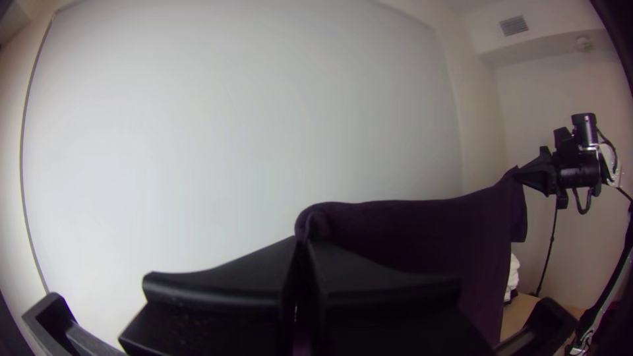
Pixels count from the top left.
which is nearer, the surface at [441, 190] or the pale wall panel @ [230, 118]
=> It's the pale wall panel @ [230, 118].
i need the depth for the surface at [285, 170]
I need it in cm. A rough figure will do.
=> It's roughly 63 centimetres from the lens.
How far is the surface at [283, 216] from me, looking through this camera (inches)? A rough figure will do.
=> Depth: 25 inches.
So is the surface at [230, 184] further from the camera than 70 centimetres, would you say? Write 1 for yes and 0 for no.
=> 0
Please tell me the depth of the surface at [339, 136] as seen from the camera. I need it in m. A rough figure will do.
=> 0.69 metres, roughly.
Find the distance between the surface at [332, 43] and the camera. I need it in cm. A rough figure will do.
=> Somewhere near 69 centimetres.
